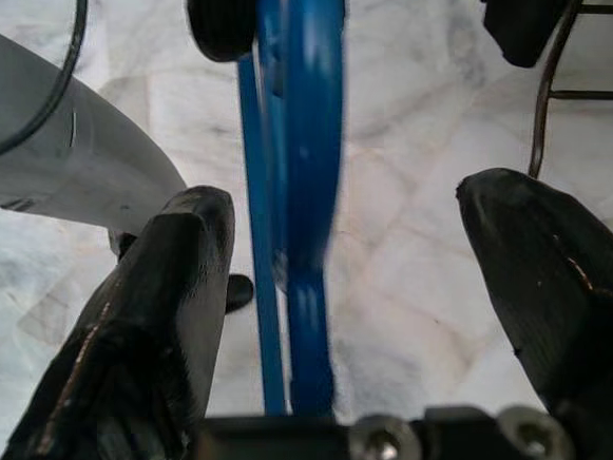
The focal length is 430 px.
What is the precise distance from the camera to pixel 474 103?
97.1 centimetres

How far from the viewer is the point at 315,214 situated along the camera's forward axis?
8.3cm

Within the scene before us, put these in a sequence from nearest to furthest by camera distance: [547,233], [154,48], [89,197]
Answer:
[547,233], [89,197], [154,48]

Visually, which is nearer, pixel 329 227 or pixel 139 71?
pixel 329 227

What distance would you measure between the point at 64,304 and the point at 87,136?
666mm

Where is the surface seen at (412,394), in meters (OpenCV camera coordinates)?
(0.181, 0.280, 0.724)

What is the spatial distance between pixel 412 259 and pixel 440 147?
273 mm

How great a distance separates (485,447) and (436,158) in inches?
36.11

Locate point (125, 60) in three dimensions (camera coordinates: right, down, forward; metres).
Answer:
(-0.422, -0.395, 0.991)

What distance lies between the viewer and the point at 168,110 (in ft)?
3.066

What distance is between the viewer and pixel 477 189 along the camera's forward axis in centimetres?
9.3

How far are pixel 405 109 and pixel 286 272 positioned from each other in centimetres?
95.2

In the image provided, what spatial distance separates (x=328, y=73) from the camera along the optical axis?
75mm

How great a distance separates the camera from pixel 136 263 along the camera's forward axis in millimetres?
67

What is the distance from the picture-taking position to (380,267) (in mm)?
817

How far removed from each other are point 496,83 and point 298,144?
108.2 centimetres

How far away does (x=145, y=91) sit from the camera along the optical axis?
95.5cm

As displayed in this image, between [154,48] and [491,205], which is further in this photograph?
[154,48]

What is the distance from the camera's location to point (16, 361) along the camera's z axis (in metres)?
0.789

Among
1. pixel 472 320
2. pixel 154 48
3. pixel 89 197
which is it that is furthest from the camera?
pixel 154 48

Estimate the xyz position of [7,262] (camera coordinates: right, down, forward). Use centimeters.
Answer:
(-59.0, 6.3, 85.1)

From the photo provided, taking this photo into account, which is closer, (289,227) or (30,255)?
(289,227)

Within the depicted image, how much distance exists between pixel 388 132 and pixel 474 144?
0.189 m
